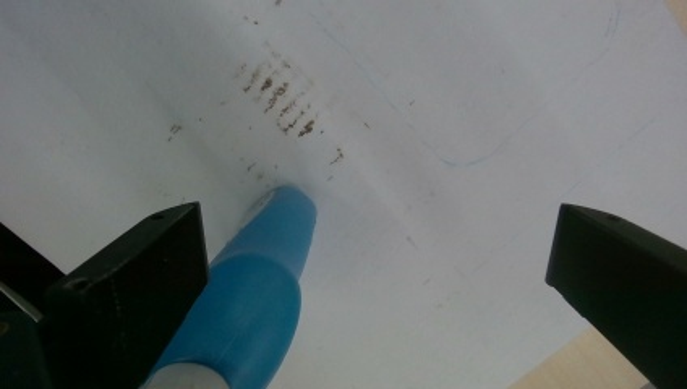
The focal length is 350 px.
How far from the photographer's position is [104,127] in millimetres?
271

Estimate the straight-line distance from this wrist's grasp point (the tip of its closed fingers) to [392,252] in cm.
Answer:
19.8

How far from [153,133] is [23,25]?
0.113m

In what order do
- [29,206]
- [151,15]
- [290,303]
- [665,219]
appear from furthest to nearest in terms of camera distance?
[665,219], [29,206], [151,15], [290,303]

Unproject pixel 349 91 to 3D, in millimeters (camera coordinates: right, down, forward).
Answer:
(6, -80, 272)

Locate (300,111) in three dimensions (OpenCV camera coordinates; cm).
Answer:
(-3.2, -6.6, 27.4)

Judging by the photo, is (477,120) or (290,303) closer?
(290,303)

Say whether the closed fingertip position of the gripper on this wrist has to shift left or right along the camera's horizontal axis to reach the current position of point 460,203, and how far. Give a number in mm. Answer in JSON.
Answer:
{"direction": "right", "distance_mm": 91}

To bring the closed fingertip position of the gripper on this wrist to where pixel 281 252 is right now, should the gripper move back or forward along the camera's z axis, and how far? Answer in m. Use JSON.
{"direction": "forward", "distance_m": 0.060}

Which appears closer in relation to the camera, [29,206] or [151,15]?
[151,15]

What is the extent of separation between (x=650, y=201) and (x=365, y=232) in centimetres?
24.8

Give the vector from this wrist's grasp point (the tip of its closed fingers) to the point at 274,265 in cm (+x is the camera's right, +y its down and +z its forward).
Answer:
(-3.9, 2.2, 4.2)

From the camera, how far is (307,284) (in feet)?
1.011

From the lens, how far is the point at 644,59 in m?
0.274

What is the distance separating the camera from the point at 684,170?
0.972ft

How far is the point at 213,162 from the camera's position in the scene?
28.0 cm

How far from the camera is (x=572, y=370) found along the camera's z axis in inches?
13.48

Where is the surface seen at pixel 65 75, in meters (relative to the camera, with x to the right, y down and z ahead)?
(-0.207, -0.090, 0.262)

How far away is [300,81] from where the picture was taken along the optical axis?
0.882 feet

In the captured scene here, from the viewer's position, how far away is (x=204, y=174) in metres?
0.282

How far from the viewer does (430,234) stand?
301mm

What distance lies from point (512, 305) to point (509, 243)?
0.061 meters

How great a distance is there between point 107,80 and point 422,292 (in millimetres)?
307

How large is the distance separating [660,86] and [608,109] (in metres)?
0.043

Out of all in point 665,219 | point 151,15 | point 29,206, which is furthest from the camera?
point 665,219

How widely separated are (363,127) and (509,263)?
0.580 feet

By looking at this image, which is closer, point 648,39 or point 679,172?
point 648,39
